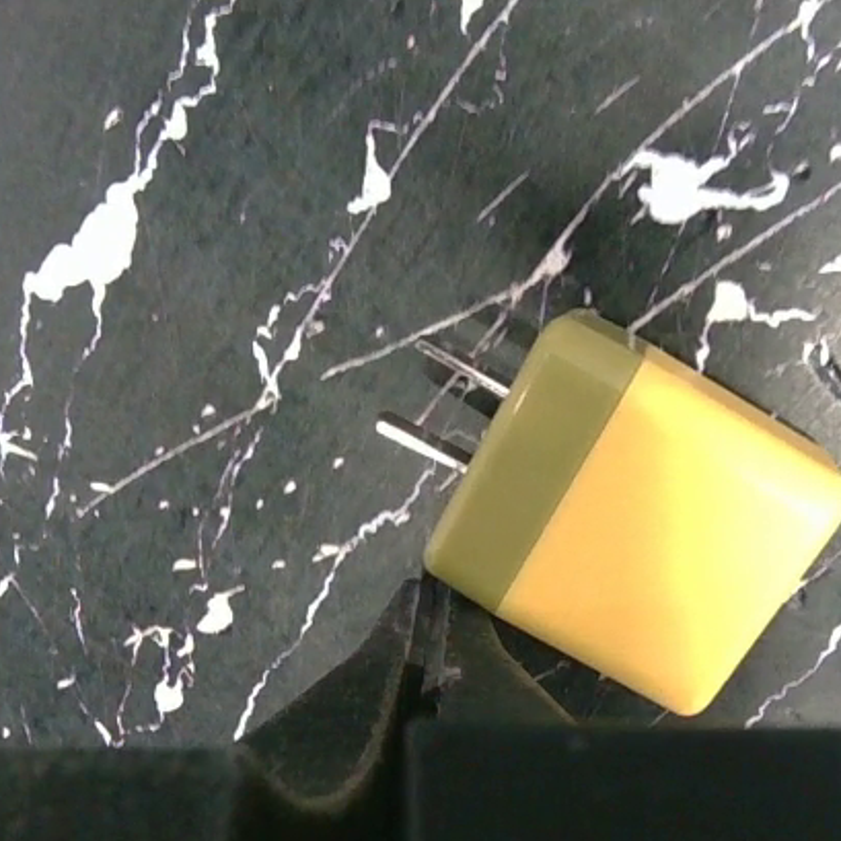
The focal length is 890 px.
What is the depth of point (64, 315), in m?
0.159
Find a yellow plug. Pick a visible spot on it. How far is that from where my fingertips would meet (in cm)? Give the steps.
Where the fingertips would meet: at (433, 598), depth ≈ 14.9 cm
Yellow plug: at (640, 523), depth ≈ 11.8 cm
Forward = object depth - fingertip depth = 11.8 - 14.9 = -3.1 cm
Right of the fingertips ≈ 2.9 cm
Down from the fingertips ≈ -1.4 cm
Total distance = sqrt(forward^2 + right^2 + down^2) = sqrt((-3.1)^2 + 2.9^2 + (-1.4)^2) = 4.5 cm
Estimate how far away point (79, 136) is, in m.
0.149
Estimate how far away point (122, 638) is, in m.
0.174
